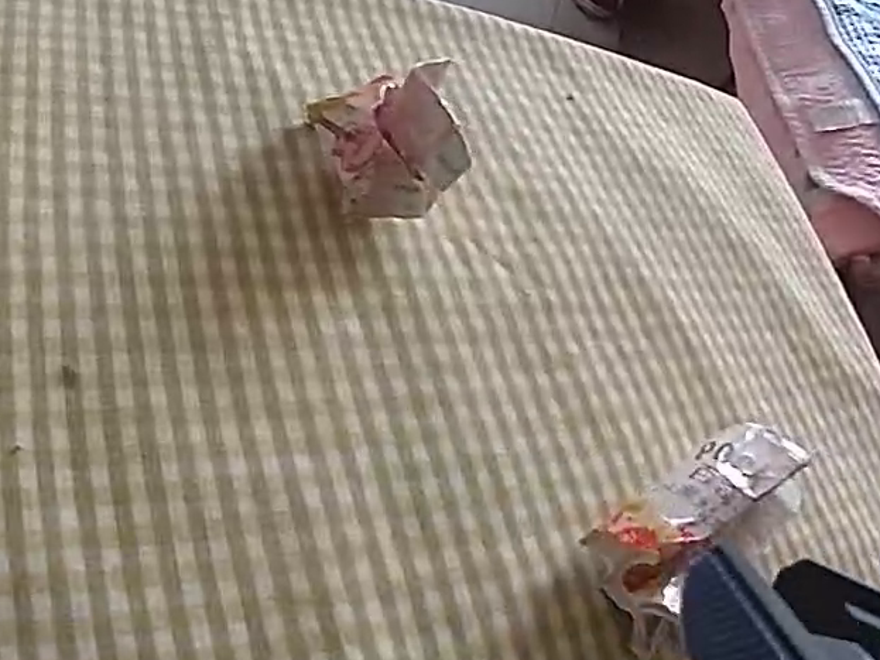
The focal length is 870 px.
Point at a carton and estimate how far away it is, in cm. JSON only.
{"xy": [390, 139], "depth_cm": 31.0}
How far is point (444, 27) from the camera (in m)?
0.438
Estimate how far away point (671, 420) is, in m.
0.329
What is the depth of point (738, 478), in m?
0.270
